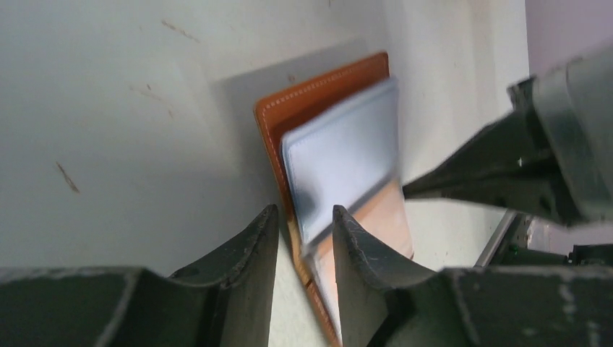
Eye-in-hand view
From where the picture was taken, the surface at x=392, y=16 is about 22 cm away.
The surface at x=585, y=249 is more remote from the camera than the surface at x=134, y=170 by 25 cm.
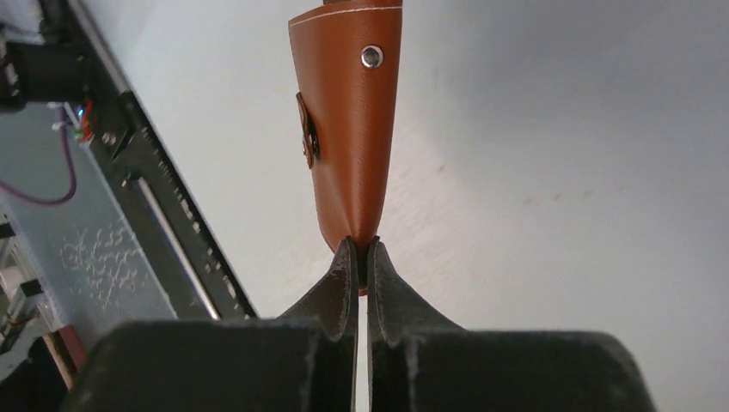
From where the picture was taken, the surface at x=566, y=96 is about 20 cm away.
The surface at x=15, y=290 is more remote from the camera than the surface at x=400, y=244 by 42 cm.
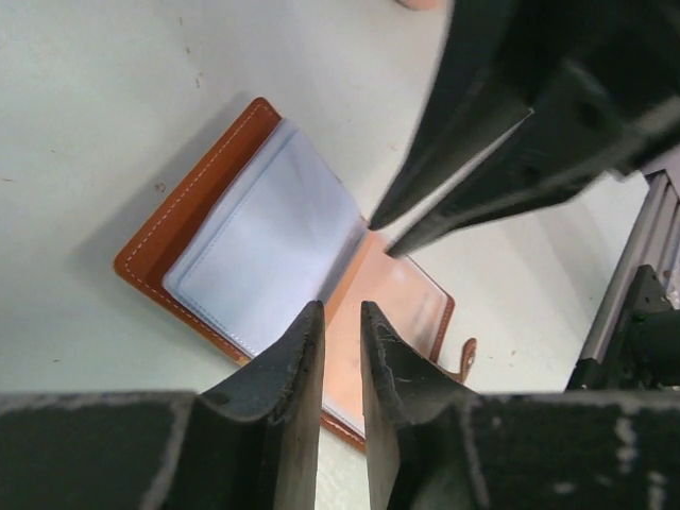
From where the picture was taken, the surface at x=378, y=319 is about 12 cm away.
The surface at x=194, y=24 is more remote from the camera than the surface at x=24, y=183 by 6 cm.
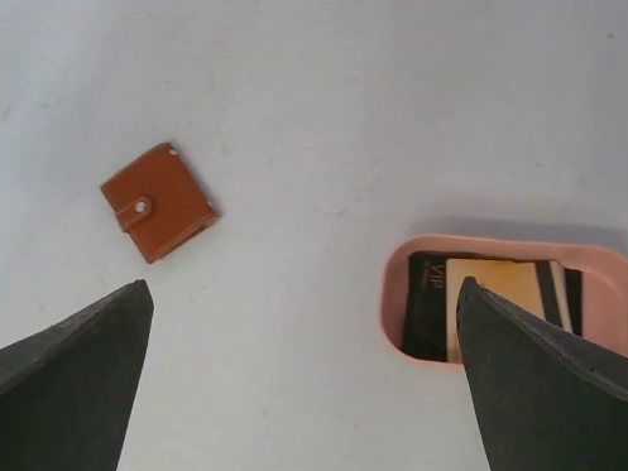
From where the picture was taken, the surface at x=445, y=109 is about 51 cm away.
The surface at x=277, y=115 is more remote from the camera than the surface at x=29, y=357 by 45 cm.
